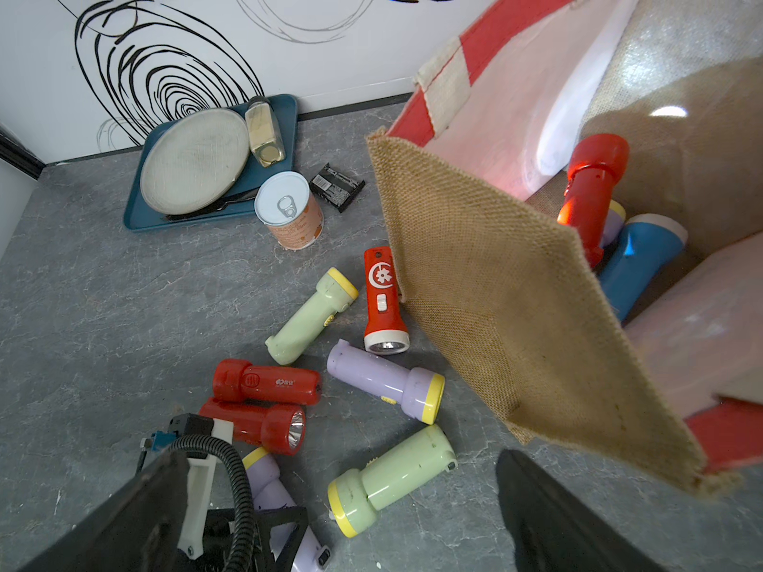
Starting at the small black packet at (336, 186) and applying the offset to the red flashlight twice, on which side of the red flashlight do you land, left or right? Right.
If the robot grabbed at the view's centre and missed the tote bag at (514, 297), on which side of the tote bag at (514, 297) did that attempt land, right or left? Left.
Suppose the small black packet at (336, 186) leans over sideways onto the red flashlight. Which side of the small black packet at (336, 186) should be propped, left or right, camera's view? Right.
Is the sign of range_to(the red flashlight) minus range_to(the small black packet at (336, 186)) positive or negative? Negative.
